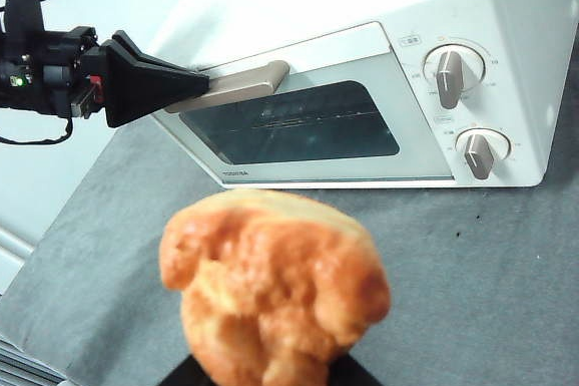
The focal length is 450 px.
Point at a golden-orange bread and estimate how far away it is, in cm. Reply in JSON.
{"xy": [279, 276], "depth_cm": 8.4}
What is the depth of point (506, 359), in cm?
31.8
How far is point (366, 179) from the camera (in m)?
0.45
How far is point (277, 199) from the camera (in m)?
0.10
